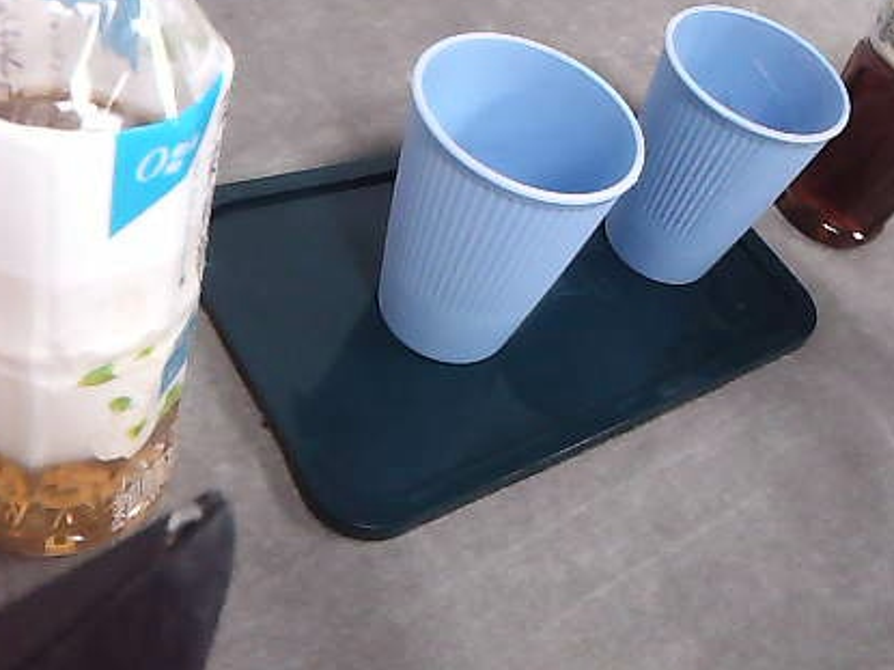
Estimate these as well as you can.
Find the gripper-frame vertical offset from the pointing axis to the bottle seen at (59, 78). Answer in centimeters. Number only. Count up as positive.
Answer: 4.3
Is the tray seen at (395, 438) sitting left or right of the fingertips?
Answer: left
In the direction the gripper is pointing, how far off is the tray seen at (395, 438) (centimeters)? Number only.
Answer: 20.6
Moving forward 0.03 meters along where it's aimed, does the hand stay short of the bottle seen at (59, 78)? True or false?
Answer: True.
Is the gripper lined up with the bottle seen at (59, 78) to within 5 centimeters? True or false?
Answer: False.
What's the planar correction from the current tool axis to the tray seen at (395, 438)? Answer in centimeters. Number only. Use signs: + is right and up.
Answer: (-6.7, -10.7)
